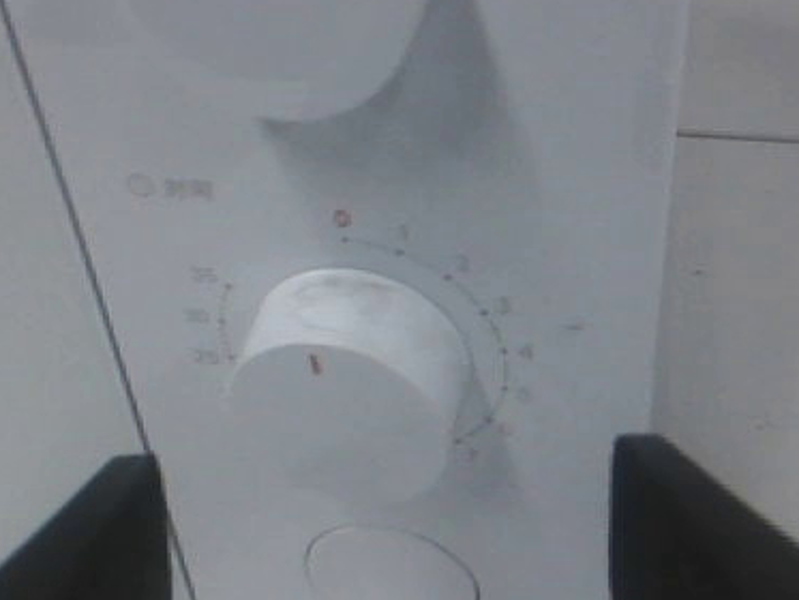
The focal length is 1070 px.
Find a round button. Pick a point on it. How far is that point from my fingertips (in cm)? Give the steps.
Where the fingertips would meet: at (373, 517), depth ≈ 12.0 cm
Round button: at (388, 579), depth ≈ 21.4 cm
Ahead = object depth − fingertip depth = 21.4 − 12.0 = 9.4 cm
Right of the fingertips ≈ 0.3 cm
Down from the fingertips ≈ 3.7 cm
Distance = √(ahead² + right² + down²) = √(9.4² + 0.3² + 3.7²) = 10.1 cm
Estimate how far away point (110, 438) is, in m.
0.208
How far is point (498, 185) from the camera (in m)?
0.151
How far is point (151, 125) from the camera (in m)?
0.158
